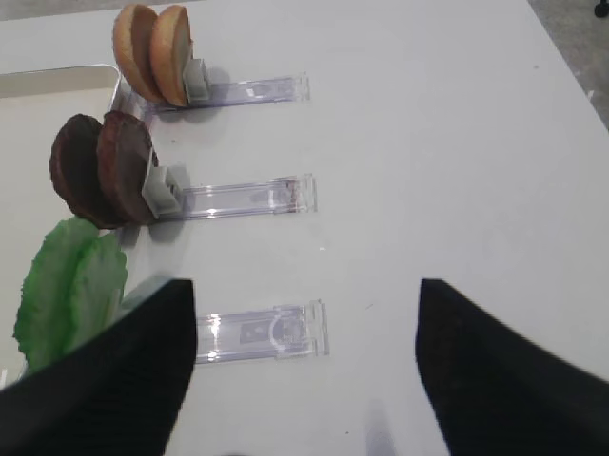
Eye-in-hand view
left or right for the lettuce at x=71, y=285 left
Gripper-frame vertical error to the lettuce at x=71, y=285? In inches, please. 2.4 in down
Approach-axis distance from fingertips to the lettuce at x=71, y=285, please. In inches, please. approx. 4.6 in
